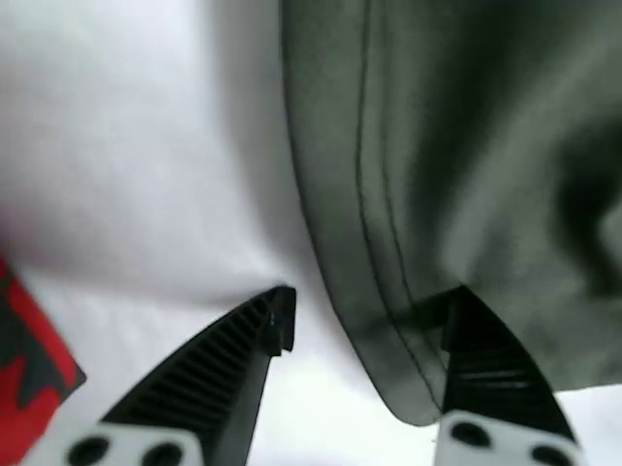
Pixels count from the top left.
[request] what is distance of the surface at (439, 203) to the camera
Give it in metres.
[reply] about 0.110 metres
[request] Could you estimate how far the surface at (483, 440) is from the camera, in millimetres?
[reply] about 74 millimetres
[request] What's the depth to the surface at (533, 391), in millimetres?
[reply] about 82 millimetres
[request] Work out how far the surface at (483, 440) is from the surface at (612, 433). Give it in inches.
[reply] about 6.7 inches
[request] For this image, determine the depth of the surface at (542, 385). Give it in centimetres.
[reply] about 8.3 centimetres
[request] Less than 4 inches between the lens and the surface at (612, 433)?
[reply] nope
